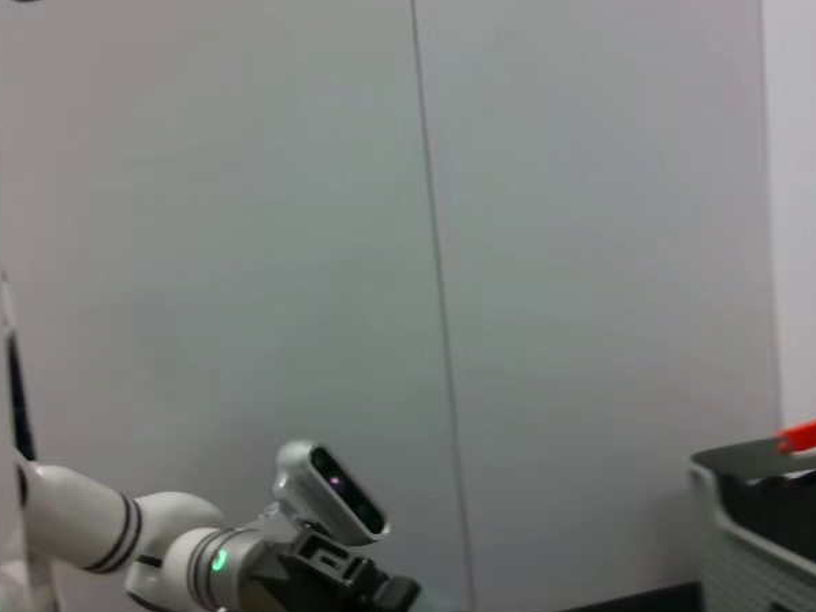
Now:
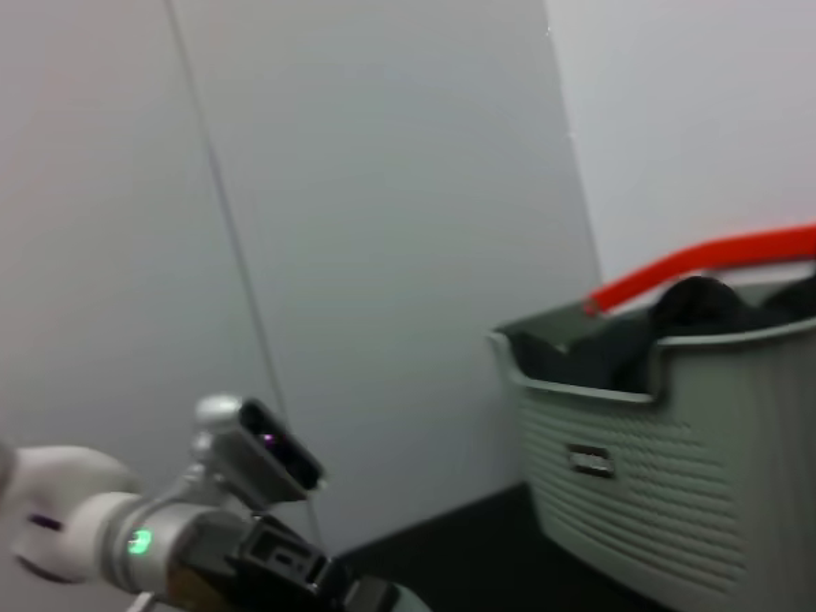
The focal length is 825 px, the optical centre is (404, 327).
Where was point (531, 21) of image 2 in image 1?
[761, 140]
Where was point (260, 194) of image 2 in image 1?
[477, 276]
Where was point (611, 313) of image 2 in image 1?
[804, 453]
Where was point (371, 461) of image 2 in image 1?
[531, 541]
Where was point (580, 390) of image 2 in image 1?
[803, 563]
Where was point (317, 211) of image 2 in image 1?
[526, 298]
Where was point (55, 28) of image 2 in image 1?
[327, 101]
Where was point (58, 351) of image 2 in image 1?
[277, 396]
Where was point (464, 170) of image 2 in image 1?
[669, 276]
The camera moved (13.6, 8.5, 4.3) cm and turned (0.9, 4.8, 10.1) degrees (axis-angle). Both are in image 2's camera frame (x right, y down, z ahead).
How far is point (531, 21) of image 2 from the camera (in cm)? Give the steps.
Match in image 1: (761, 140)
Lens distortion: small
Without the rotation = (761, 140) rotated by (-0.9, -4.8, -10.1) degrees = (645, 107)
Parallax in x = 645 − 531 = 114 px
Pixels from centre = 645 − 404 = 241 px
Depth = (focal length × move right − pixels from centre × move ahead) / parallax = (825 × 13.6 − 241 × 4.3) / 114 = (11220 − 1036.3) / 114 = 10183.7 / 114 = 89.3 cm
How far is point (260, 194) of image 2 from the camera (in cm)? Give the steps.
Match in image 1: (477, 276)
Lens distortion: small
Without the rotation = (477, 276) rotated by (-0.9, -4.8, -10.1) degrees = (399, 283)
Parallax in x = 399 − 260 = 139 px
Pixels from centre = 399 − 404 = -5 px
Depth = (focal length × move right − pixels from centre × move ahead) / parallax = (825 × 13.6 − (-5) × 4.3) / 139 = (11220 − (-21.5)) / 139 = 11241.5 / 139 = 80.9 cm
